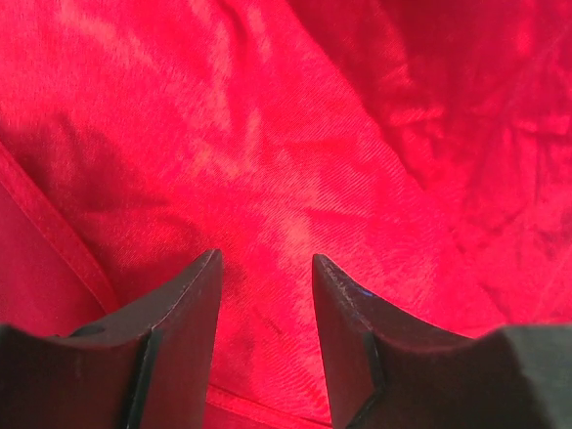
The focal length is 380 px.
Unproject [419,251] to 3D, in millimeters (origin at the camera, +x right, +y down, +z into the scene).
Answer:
(82, 23, 238)

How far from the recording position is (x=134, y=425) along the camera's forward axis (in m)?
0.06

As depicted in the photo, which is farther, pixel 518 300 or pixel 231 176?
pixel 518 300

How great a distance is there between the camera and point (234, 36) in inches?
6.37

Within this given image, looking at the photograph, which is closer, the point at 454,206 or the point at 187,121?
the point at 187,121

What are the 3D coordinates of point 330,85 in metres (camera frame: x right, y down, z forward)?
(0.022, -0.063, 0.188)

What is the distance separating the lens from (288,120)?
0.592ft

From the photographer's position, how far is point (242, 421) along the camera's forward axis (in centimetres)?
19.5

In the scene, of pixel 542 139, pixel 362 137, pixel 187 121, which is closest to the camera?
pixel 187 121

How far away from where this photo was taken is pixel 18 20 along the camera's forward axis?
0.410 ft

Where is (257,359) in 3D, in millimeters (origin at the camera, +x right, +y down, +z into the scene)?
(-14, 73, 194)

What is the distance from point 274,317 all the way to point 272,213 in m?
0.05

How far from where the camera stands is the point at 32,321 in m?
0.14

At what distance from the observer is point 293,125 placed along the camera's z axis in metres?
0.18

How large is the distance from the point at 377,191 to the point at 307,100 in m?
0.07

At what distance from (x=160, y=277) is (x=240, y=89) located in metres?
0.09

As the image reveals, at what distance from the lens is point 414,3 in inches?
8.06

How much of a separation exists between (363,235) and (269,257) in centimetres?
5.8

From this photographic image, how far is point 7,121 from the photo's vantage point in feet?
0.42

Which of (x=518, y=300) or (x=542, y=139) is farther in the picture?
(x=518, y=300)

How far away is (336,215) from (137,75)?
11.5 cm

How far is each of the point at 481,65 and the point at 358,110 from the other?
98 millimetres

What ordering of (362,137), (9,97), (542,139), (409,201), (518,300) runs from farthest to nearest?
(518,300) > (542,139) > (409,201) > (362,137) > (9,97)
